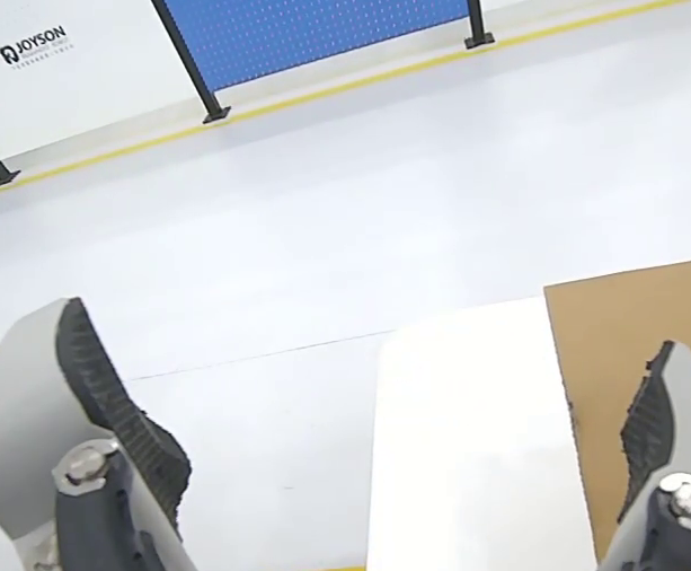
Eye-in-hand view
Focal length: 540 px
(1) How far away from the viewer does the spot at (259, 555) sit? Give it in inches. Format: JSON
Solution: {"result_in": 42.3}
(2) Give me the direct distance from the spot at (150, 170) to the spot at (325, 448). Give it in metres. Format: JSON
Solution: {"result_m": 1.994}
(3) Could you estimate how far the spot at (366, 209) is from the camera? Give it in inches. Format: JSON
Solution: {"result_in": 73.8}
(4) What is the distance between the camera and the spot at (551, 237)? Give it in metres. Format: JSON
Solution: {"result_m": 1.477}
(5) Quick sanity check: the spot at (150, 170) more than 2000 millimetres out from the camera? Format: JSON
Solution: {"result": true}
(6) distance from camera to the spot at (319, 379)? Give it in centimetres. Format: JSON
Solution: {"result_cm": 137.4}
